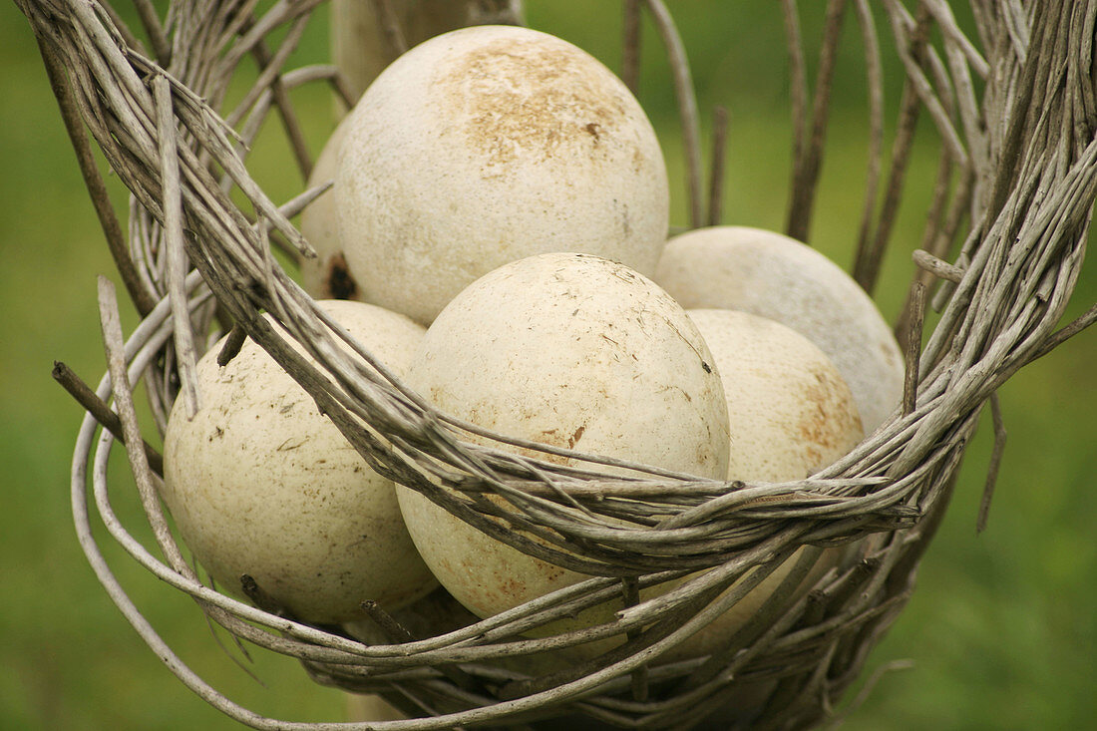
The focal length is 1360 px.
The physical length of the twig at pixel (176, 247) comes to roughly 11.6 cm.
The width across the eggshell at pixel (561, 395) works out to 12.0 cm.
